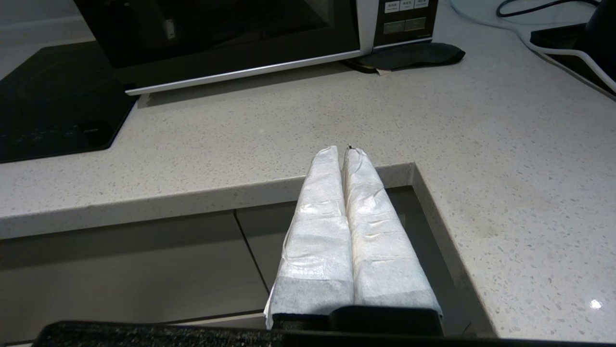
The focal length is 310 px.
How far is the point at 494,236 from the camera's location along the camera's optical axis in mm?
268

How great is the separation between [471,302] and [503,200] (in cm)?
10.4

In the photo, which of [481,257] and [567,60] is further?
[567,60]

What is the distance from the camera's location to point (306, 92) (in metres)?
0.477

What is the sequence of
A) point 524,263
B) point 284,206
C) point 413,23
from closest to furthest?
point 524,263 → point 284,206 → point 413,23

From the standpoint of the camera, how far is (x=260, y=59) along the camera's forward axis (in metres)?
0.460

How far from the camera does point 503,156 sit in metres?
0.329

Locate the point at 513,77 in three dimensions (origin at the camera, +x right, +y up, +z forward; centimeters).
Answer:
(29.4, 14.2, 43.3)

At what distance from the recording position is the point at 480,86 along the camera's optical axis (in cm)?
42.8

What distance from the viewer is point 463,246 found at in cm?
26.4

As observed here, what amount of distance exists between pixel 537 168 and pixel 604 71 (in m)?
0.218

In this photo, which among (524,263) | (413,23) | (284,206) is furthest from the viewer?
(413,23)

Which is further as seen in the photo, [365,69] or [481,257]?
[365,69]

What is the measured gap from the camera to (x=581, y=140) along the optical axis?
1.089ft

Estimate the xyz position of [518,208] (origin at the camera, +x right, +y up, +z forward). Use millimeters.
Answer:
(196, -30, 284)

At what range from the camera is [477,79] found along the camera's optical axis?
0.443m

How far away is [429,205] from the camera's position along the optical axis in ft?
1.001

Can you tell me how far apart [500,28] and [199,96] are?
1.807 feet

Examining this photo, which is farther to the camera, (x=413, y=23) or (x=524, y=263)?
(x=413, y=23)

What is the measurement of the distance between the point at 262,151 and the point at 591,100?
16.35 inches

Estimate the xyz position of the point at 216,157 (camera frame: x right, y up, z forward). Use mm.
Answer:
(-117, 24, 394)

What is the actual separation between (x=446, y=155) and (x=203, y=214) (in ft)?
0.922

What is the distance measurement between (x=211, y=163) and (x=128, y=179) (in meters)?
0.109
